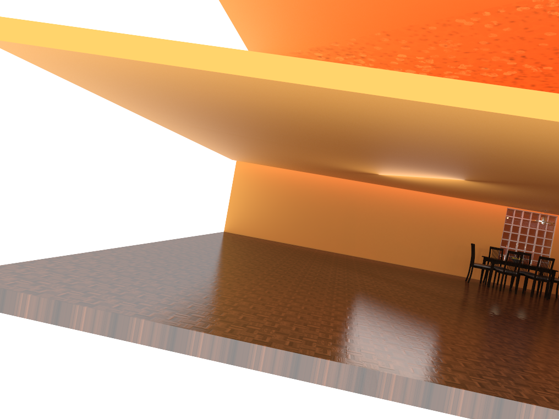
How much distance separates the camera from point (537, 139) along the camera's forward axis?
3.53m

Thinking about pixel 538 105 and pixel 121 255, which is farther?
pixel 121 255

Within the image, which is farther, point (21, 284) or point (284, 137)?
point (284, 137)

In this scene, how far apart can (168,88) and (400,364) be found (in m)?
2.83

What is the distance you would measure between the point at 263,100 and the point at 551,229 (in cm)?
940

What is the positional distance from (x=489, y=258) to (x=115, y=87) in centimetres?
807

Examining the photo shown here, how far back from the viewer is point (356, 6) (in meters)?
7.71

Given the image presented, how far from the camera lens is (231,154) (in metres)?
9.71

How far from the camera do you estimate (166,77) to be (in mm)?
3682

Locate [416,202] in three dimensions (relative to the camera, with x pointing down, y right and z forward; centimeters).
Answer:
(-16, 315, 1123)

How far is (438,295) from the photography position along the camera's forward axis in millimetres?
7151

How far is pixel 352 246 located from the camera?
1141 cm

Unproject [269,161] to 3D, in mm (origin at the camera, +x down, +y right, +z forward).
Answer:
(-971, -196, 9951)

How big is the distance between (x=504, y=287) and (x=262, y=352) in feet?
27.7

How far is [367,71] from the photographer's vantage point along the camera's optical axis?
3.10 meters

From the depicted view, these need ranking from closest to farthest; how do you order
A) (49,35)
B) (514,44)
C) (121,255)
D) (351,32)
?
(49,35) < (121,255) < (514,44) < (351,32)

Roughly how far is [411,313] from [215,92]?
3179 millimetres

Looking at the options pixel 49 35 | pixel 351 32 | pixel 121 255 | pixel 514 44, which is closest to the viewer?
pixel 49 35

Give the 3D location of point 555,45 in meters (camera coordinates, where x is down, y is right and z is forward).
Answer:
(-2.63, 4.44, 7.84)

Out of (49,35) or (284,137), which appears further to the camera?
(284,137)

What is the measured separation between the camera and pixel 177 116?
571cm

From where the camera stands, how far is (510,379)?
3.43 meters

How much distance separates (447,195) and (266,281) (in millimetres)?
6180
